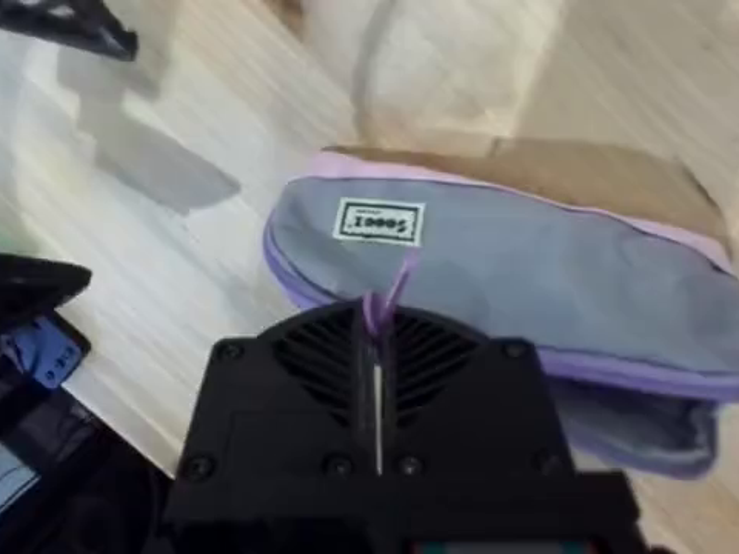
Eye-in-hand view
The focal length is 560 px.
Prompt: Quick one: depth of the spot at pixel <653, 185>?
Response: ~25.7 centimeters.

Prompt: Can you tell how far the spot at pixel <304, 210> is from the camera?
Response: ~25.8 centimeters.

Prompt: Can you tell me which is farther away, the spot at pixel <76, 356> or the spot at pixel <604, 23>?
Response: The spot at pixel <76, 356>.

